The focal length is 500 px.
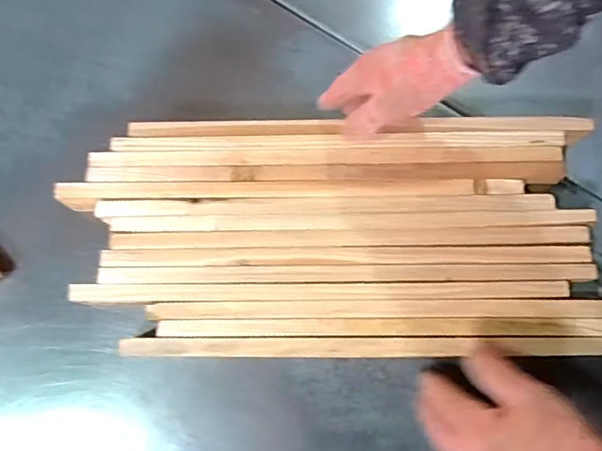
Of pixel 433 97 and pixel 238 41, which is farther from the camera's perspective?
pixel 238 41

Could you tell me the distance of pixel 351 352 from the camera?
1.614ft

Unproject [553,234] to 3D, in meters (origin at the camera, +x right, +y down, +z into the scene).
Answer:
(0.259, 0.010, 0.517)

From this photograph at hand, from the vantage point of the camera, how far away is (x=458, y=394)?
455 mm

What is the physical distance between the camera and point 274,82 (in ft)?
2.03

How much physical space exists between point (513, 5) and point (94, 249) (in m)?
0.48

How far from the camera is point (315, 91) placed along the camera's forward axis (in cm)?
60.8

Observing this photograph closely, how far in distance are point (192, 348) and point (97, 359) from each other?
0.12 m

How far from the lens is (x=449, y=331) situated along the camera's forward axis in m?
0.49

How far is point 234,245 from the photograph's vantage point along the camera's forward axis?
51.8 cm

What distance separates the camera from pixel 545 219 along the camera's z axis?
520mm

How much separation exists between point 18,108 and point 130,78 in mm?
136

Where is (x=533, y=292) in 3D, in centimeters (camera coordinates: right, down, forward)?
(23.2, 6.7, 50.4)

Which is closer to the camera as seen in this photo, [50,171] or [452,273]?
[452,273]

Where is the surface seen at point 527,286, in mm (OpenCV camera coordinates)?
(227, 61, 505)

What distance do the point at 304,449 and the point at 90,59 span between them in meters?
0.53

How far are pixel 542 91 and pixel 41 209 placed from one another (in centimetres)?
60.5

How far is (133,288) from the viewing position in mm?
510

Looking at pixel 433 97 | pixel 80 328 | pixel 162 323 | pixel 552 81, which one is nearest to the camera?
pixel 433 97

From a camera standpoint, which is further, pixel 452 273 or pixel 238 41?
pixel 238 41

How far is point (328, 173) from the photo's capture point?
0.54 m

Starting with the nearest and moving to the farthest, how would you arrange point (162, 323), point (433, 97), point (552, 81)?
point (433, 97)
point (162, 323)
point (552, 81)

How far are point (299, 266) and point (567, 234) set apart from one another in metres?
0.28
